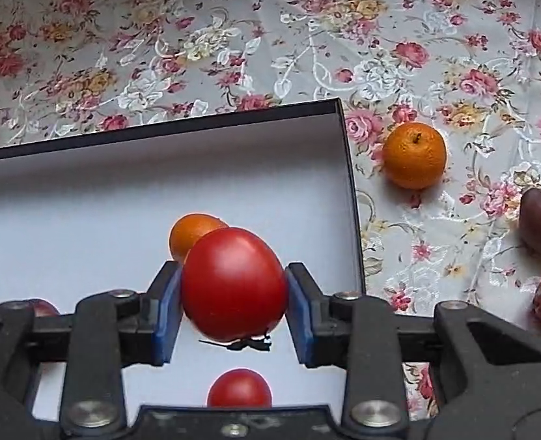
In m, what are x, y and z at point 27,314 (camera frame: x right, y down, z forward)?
(-0.047, 0.020, 0.086)

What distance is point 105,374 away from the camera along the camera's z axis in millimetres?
68

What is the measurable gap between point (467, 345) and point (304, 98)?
28.6 cm

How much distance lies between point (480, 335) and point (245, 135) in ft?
0.795

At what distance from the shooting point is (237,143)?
1.029 ft

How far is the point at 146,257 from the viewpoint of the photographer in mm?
309

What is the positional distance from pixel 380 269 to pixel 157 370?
14.4cm

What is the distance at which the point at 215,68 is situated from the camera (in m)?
0.372

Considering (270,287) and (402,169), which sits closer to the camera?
(270,287)

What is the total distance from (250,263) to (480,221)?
20.6 cm

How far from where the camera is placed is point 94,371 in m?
0.069

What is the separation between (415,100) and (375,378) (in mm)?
288

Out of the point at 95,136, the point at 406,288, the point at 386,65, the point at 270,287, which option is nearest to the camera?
the point at 270,287

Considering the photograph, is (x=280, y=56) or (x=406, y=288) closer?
(x=406, y=288)

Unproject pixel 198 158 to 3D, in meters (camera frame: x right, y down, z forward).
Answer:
(-0.049, -0.041, 0.326)

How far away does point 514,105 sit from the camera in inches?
12.00

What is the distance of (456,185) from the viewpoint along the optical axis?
0.292m

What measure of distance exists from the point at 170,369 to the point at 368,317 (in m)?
0.212

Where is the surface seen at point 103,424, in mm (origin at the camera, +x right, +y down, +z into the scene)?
(-21, 27, 57)

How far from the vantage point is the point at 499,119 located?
304mm

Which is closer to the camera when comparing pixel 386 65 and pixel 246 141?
pixel 246 141

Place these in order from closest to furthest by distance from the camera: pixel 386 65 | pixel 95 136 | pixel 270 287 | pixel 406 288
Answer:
pixel 270 287, pixel 406 288, pixel 95 136, pixel 386 65

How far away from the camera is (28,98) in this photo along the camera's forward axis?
0.407 m
